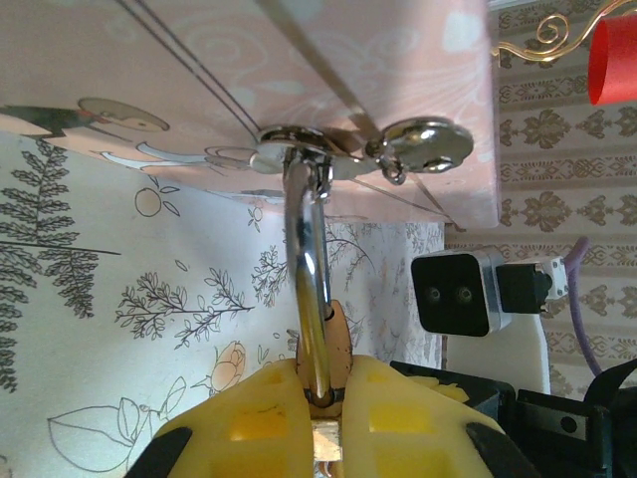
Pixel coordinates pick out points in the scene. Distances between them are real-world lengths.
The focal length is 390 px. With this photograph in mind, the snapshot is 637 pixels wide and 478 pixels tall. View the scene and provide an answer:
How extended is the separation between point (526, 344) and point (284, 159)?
165mm

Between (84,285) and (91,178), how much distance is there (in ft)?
0.081

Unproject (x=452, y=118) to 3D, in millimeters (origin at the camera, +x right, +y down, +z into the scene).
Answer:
(21, -20, 62)

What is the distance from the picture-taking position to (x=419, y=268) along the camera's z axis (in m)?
0.205

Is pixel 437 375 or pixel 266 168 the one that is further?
pixel 437 375

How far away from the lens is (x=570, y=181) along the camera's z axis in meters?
0.626

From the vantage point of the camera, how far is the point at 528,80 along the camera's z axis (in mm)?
666

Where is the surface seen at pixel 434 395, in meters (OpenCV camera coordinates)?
(0.021, 0.029, 0.072)

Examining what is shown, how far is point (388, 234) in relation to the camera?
330 mm

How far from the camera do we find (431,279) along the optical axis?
0.657 feet

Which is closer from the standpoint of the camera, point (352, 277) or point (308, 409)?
point (308, 409)

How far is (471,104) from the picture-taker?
58mm

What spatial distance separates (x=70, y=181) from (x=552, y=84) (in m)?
0.761

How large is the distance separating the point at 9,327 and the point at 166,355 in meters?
0.043

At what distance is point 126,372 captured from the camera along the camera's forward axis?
0.324 ft

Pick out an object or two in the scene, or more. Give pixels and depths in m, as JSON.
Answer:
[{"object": "hasp", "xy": [295, 137], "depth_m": 0.069}]

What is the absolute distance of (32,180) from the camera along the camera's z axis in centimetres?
7.8

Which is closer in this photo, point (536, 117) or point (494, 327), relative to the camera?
point (494, 327)
